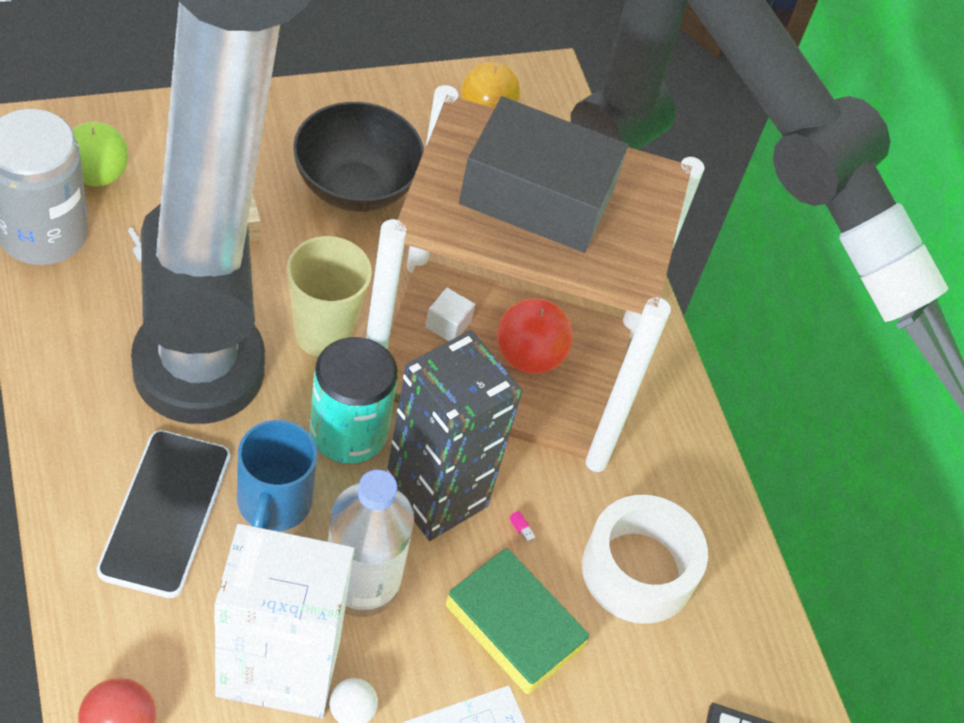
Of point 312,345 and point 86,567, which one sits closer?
point 86,567

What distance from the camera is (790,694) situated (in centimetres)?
137.0

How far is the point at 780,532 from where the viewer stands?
7.129ft

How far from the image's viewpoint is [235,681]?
49.59 inches

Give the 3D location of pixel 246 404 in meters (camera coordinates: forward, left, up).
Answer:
(1.448, 0.223, -0.040)

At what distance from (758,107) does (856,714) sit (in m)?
1.166

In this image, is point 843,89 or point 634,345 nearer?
point 634,345

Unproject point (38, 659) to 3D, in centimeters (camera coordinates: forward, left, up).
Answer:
(129.1, 37.3, -25.1)

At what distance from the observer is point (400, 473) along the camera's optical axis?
138.7 centimetres

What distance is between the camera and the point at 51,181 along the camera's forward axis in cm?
142.1

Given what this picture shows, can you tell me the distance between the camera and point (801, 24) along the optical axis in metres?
2.598

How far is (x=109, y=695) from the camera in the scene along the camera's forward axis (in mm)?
1219

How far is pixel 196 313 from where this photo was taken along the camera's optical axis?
4.290 feet

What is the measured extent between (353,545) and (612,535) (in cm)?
28.0

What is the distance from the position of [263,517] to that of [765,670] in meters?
0.470

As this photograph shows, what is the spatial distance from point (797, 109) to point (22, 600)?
124.0 centimetres

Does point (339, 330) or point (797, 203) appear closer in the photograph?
point (339, 330)

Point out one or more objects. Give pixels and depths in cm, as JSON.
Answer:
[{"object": "cup", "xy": [327, 281], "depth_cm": 149.3}, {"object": "can", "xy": [352, 399], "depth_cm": 134.9}]
